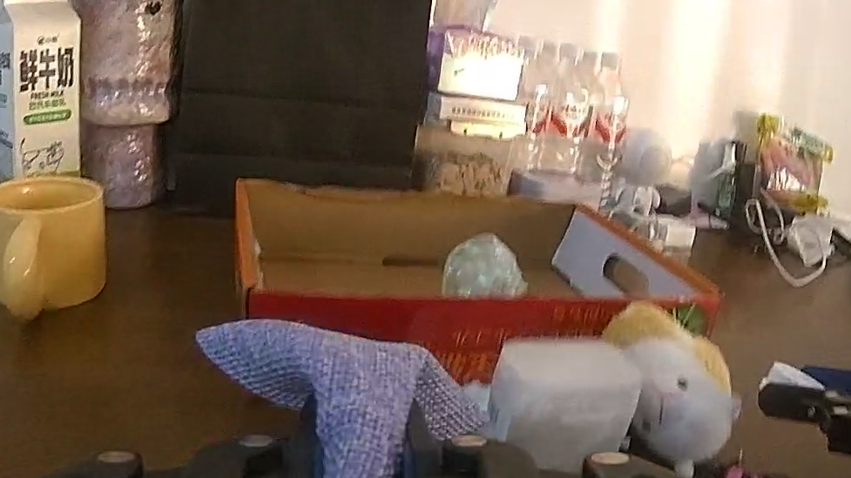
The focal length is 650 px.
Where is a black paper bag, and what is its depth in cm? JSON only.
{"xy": [303, 82], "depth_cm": 67.1}
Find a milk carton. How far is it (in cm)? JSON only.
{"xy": [37, 31], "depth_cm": 54.0}
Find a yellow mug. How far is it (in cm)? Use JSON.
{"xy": [42, 227], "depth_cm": 41.2}
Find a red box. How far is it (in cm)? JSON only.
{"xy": [336, 259], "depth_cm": 59.6}
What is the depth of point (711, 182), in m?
0.936
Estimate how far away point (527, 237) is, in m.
0.632
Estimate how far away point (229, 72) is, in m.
0.656
